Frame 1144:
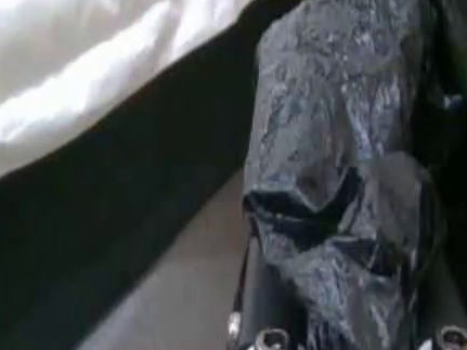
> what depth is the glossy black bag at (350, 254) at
Looks like 3.9in.
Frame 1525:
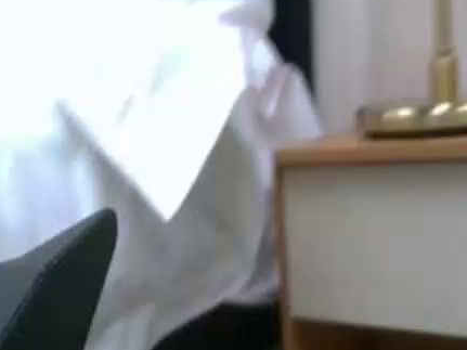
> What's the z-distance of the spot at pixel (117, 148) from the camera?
The depth is 17.0in.
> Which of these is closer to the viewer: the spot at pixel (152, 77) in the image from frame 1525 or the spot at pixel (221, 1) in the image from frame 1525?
Should be the spot at pixel (152, 77) in the image from frame 1525.
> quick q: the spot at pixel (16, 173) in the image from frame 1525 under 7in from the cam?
No
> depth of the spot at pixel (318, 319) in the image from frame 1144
Somewhere near 3.8in.
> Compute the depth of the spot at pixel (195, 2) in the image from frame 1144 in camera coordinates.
The camera is 17.2in from the spot at pixel (195, 2) in the image from frame 1144.
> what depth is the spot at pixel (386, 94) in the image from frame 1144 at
4.4in from the camera.
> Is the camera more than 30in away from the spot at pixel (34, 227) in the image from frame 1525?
No
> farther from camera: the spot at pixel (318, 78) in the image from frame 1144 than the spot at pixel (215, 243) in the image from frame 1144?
No
